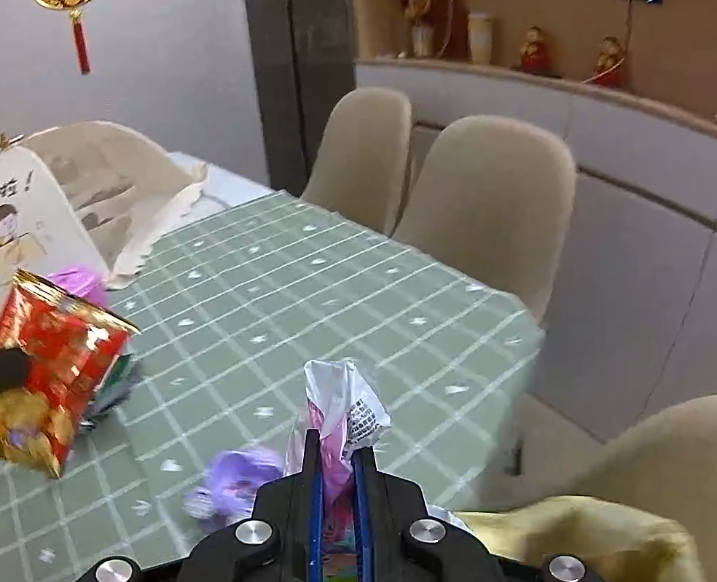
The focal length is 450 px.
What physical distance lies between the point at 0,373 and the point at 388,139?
3.834 ft

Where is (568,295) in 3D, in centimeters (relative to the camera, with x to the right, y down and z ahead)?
(57.4, 0.2, 113.7)

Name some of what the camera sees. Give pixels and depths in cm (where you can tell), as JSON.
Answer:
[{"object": "colourful crumpled wrapper", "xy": [345, 411]}, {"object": "yellow bag", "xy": [589, 535], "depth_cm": 23.8}]

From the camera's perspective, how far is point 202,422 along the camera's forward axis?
1.249ft

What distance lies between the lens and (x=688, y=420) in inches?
11.13

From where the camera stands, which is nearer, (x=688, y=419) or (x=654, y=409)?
(x=688, y=419)

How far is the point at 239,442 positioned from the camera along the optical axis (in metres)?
0.362

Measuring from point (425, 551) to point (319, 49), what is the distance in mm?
1872

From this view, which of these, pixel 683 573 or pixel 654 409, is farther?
pixel 654 409

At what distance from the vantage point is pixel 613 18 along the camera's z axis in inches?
36.93

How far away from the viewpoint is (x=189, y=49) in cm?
185.5

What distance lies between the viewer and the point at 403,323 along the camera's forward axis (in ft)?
1.613

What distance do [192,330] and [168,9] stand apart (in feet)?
6.428

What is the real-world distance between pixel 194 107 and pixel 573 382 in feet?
6.649

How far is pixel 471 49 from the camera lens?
52.65 inches

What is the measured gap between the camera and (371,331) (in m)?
0.483

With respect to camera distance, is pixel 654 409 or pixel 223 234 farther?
pixel 654 409

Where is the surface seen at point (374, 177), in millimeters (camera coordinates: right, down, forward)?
(48, -322, 1250)
